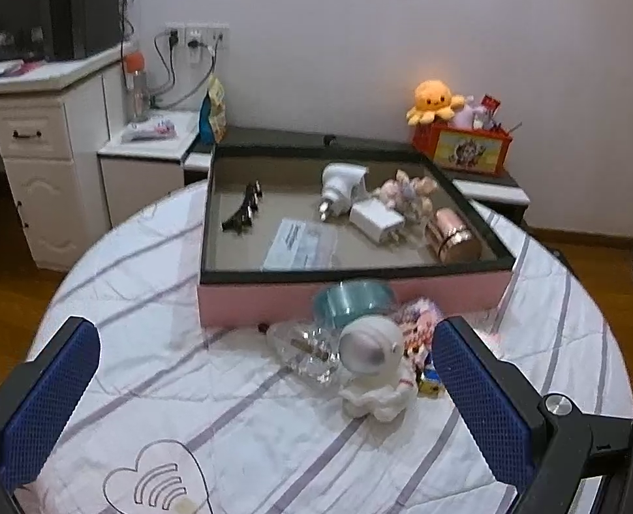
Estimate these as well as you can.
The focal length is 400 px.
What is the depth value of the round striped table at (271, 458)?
24 cm.
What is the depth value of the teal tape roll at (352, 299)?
30 cm.
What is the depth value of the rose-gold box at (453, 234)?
39 cm.
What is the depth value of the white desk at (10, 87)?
83 cm.
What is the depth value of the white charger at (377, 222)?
43 cm.
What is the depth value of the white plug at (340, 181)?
45 cm.
